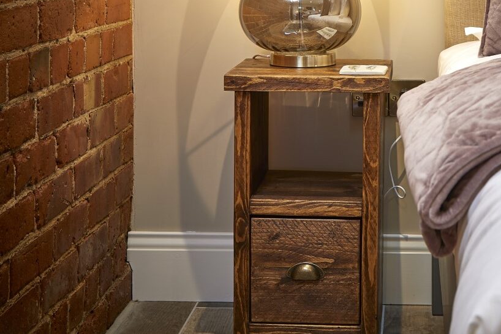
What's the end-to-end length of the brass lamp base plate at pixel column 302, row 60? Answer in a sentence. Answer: It's 0.13 metres long.
